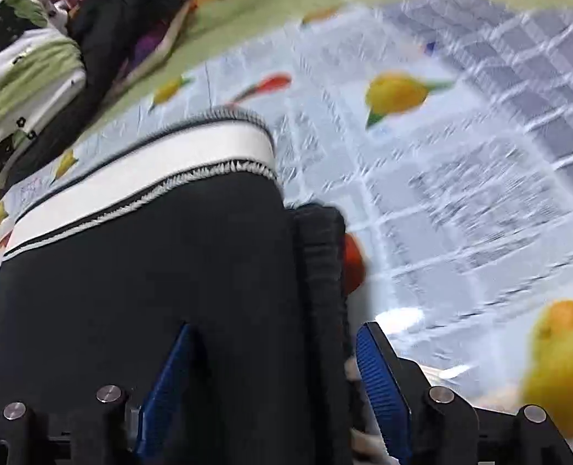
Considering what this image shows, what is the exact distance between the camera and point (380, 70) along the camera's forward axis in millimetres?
281

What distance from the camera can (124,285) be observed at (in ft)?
0.483

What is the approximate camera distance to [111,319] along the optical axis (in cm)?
14.2

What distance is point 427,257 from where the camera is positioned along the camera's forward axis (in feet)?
0.542

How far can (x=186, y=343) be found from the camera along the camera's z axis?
10.7 cm

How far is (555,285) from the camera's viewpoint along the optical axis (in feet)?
0.407

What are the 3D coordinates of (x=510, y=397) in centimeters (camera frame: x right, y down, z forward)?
(9.6, 6.9, 10.9)

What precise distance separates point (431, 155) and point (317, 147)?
89 mm

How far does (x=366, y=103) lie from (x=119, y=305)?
9.21 inches

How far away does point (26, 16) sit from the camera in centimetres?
46.2

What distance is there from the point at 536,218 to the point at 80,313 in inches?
9.82

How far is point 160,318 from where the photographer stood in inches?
5.17

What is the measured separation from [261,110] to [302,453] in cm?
29.8

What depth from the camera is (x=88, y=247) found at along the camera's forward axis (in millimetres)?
169

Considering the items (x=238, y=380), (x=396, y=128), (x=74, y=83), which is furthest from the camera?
(x=74, y=83)

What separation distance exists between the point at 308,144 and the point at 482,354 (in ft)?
0.643

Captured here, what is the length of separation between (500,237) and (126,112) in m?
0.544

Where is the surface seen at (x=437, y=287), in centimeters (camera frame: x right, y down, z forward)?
(7.5, 2.7, 15.4)

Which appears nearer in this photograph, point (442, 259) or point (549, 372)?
point (549, 372)

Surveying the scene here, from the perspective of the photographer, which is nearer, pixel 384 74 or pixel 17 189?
pixel 384 74

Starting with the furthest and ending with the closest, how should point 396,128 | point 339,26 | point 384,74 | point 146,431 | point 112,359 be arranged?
1. point 339,26
2. point 384,74
3. point 396,128
4. point 112,359
5. point 146,431

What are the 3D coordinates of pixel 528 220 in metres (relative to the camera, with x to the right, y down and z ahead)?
(0.131, -0.007, 0.149)

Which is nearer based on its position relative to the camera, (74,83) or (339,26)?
(339,26)
